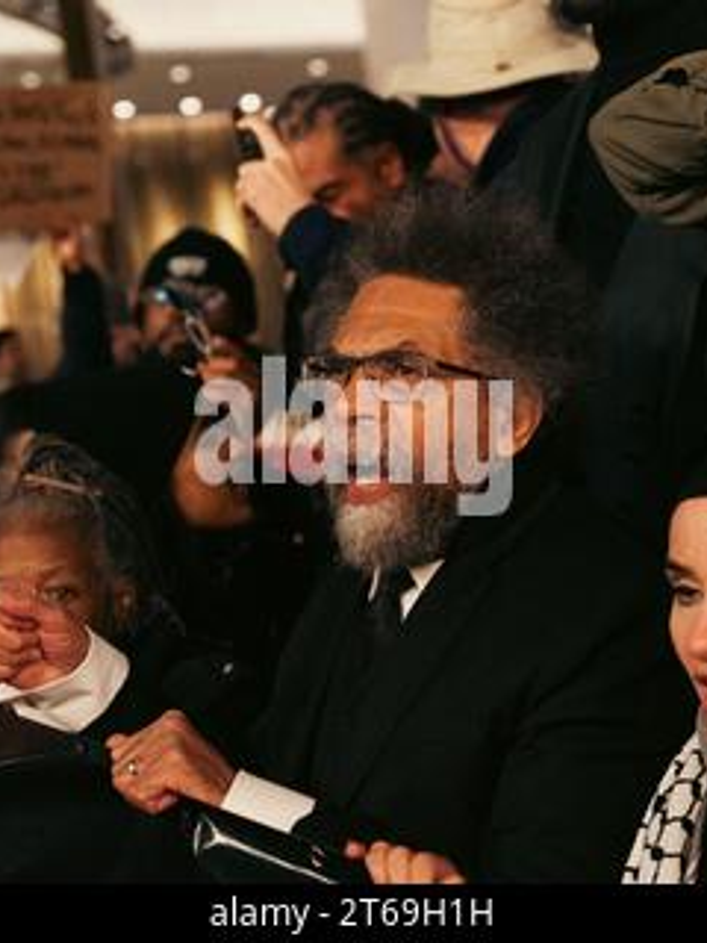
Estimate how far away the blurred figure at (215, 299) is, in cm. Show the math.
Edges: (190, 225), (190, 363)
Actual size ≈ 31.3 cm
Apparent size = 363 - 225 = 138 px
Focal length ≈ 2380 px
Depth = focal length * actual size / apparent size = 2380 * 31.3 / 138 = 539.8 cm
